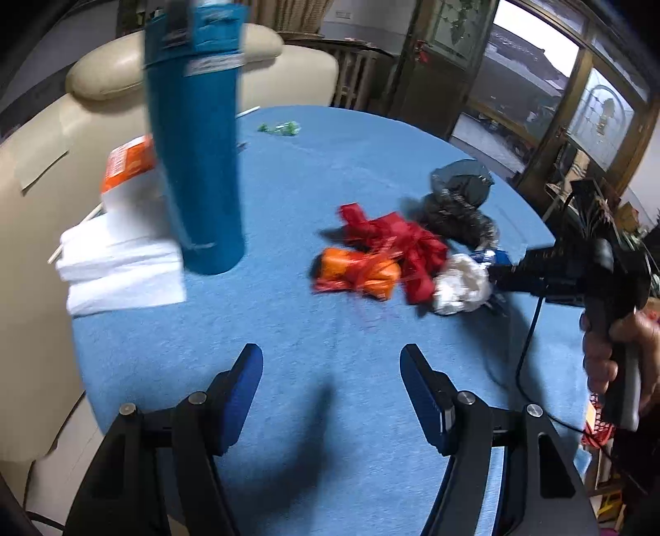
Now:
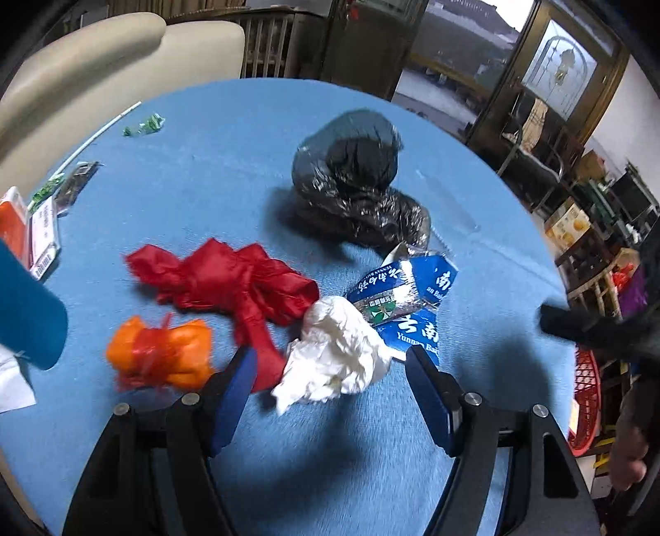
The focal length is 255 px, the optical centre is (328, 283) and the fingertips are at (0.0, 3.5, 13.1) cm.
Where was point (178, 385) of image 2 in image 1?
[371, 289]
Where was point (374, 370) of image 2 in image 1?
[484, 290]
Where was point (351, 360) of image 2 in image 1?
[473, 284]
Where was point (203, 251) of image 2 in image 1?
[390, 216]
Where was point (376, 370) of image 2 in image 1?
[485, 289]
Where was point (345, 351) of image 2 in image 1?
[471, 278]
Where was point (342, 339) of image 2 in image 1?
[471, 271]
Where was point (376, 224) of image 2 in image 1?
[476, 226]
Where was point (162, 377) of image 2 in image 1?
[362, 282]
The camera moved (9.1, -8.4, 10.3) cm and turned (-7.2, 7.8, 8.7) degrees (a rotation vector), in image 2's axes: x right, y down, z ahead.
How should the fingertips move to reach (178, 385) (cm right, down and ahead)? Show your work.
Match in image 1: (371, 289)
Lens distortion: too large to triangulate
Depth ≈ 11.6 cm
Right of the camera ≈ -8.4 cm
Down from the camera ≈ 5.7 cm
Offset = (right, down, depth) − fingertips = (-8.4, 5.7, 11.6) − (0.0, 3.5, 13.1) = (-8.4, 2.2, -1.5) cm
Is that point where the fingertips would close? no
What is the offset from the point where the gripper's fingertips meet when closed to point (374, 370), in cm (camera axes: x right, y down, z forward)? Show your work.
Match in image 1: (484, 290)
Lens distortion: large, but it has little effect on this depth
Corrected for the turn = (484, 290) rotated by (7.2, -7.8, -8.7) degrees = (438, 239)
Shift in y = 239 − 370 = -131 px
Pixels from centre = 239 − 283 = -44 px
Depth = (focal length × move down − pixels from centre × move ahead) / shift = (255 × (-8.4) − (-44) × 10.3) / (-131) = (-2142 − (-453.2)) / (-131) = -1688.8 / (-131) = 12.9 cm
Right of the camera ≈ 2.4 cm
Down from the camera ≈ 4.7 cm
Offset = (right, down, depth) − fingertips = (2.4, 4.7, 12.9) − (0.0, 3.5, 13.1) = (2.4, 1.2, -0.2) cm
Is that point where the fingertips would close? maybe
